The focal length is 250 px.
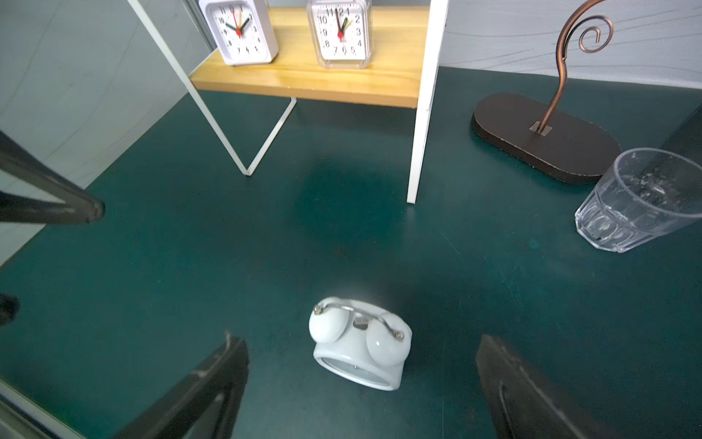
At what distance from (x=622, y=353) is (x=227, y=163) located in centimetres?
60.4

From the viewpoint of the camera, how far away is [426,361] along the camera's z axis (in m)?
0.264

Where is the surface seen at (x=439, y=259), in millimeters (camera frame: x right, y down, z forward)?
(106, 56, 325)

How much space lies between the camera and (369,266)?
32.9cm

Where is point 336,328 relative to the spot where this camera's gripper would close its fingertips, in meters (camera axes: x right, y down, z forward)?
(-0.019, 0.036, 0.105)

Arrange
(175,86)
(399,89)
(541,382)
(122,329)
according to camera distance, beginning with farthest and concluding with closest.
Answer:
1. (175,86)
2. (122,329)
3. (399,89)
4. (541,382)

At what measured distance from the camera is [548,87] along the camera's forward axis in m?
0.493

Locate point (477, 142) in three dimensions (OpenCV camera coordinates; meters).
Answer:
(0.207, -0.117, 0.433)

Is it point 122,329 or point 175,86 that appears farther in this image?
point 175,86

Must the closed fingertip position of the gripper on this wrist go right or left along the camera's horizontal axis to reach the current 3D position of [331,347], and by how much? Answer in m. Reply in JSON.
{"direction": "left", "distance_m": 0.023}

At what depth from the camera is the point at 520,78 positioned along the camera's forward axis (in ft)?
1.699

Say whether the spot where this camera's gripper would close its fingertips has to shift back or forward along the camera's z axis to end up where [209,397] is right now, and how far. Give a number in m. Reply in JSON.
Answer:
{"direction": "back", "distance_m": 0.020}

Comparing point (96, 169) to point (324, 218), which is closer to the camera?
point (324, 218)

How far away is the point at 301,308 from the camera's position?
1.007 ft

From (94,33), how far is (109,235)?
1.186 feet

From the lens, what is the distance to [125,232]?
39.6cm

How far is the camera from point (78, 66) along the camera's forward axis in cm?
44.5

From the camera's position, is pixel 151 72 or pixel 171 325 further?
pixel 151 72

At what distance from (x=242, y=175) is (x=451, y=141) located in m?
0.379

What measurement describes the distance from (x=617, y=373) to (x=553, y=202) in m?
0.199

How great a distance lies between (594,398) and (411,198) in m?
0.273

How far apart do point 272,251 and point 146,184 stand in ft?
0.989

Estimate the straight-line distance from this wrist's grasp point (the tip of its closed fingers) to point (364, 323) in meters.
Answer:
0.118

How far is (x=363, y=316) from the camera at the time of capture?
211mm

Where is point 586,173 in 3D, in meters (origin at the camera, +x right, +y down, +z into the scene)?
(0.322, -0.052, 0.349)

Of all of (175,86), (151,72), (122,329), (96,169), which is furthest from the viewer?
(175,86)

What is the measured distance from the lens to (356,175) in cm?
42.0
